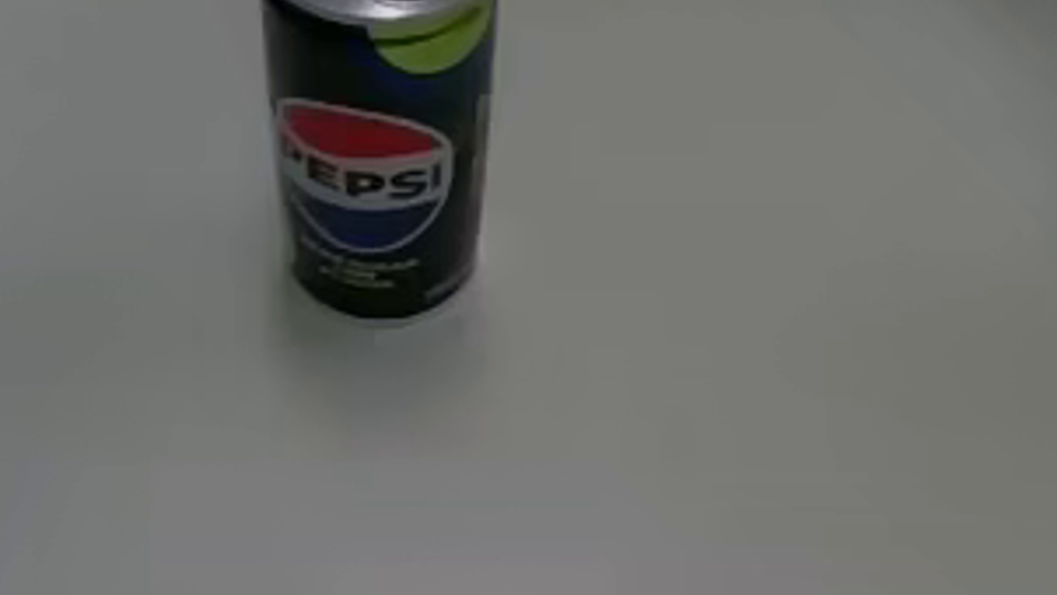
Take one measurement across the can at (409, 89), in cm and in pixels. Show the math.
True span: about 4.7 cm
Edges: (271, 89), (488, 89)
Apparent span = 488 - 271 = 217 px
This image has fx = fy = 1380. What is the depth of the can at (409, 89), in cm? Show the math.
Depth = focal length * true span / apparent span = 1380 * 4.7 / 217 = 29.9 cm
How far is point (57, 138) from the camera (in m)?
0.374
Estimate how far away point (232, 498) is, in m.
0.321
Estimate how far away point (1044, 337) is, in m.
0.381
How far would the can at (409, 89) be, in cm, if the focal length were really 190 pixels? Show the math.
Depth = focal length * true span / apparent span = 190 * 4.7 / 217 = 4.1 cm
